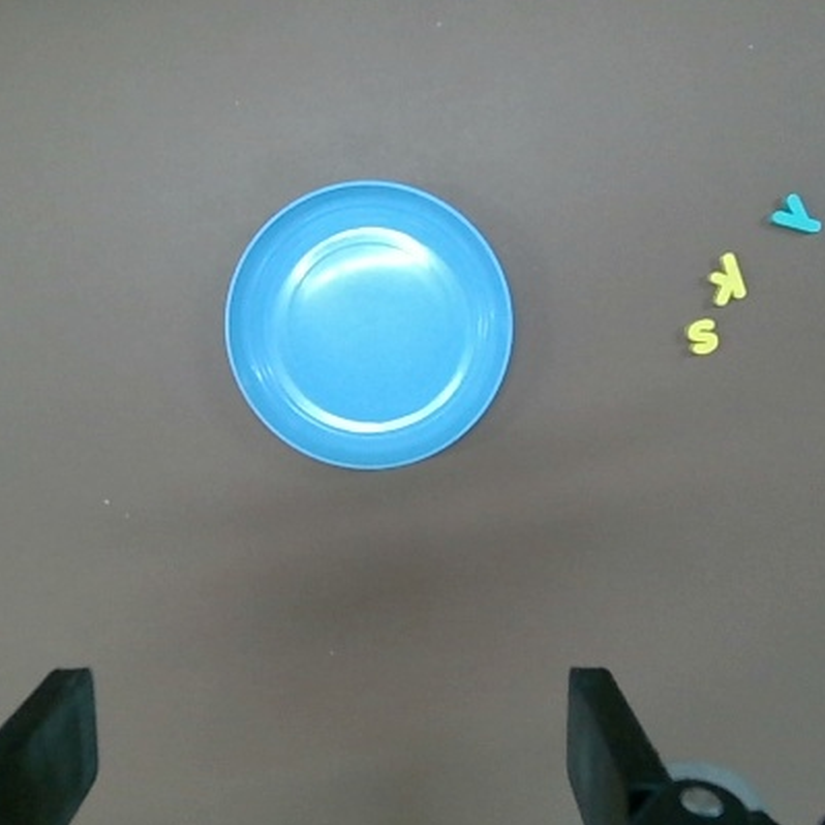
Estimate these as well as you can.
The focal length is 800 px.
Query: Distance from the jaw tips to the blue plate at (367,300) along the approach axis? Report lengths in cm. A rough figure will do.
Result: Approximately 41 cm.
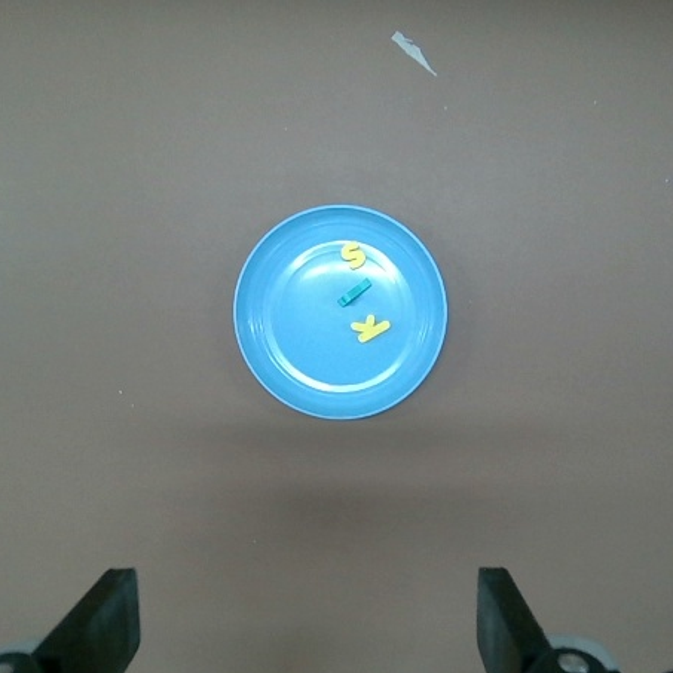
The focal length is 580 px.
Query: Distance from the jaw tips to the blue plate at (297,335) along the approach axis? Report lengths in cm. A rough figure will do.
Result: Approximately 39 cm.
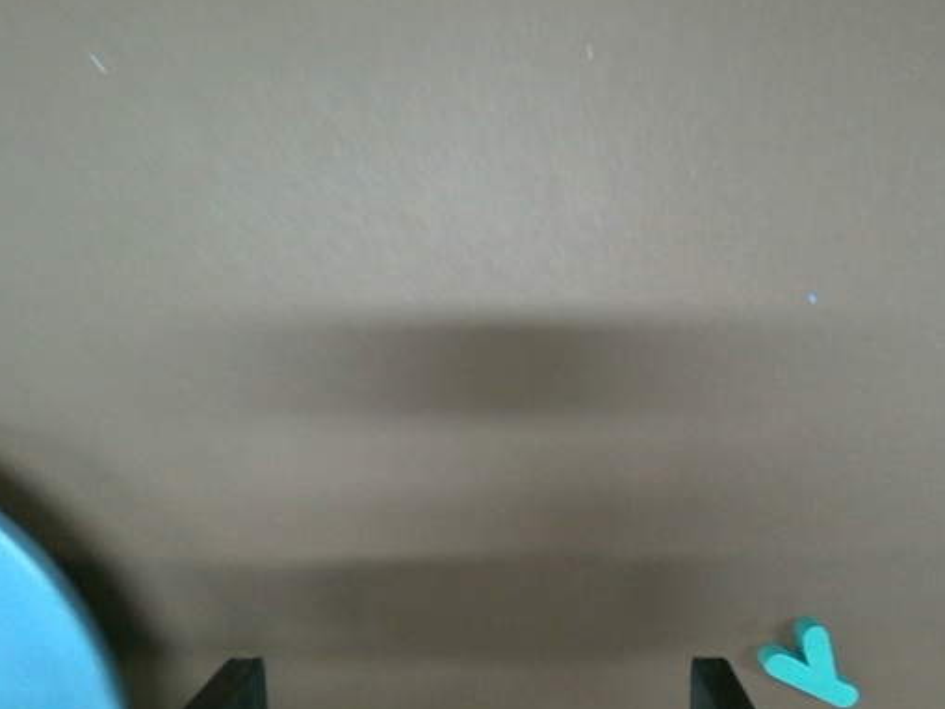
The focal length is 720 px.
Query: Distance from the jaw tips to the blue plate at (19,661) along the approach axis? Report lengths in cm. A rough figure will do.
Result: Approximately 5 cm.
